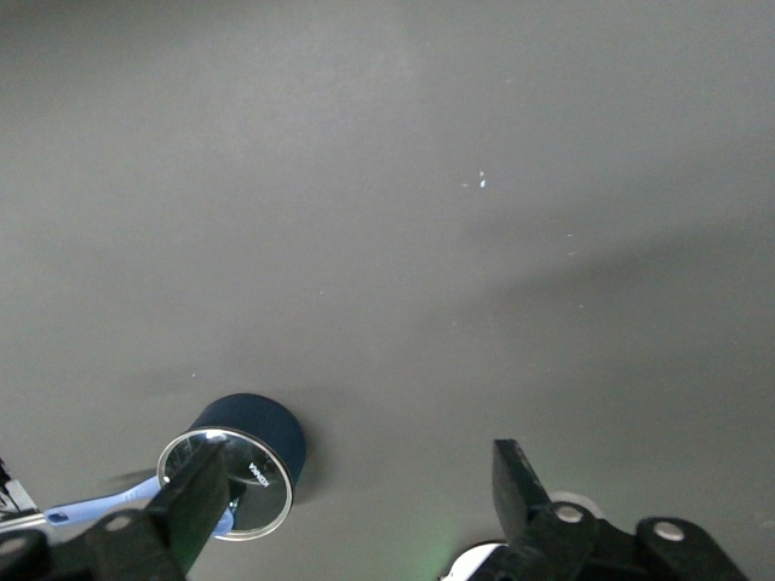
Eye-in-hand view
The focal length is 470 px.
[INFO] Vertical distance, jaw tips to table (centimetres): 39.0
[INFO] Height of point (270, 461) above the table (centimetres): 8.1
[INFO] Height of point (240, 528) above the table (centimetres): 8.9
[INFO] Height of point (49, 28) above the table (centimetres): 0.0
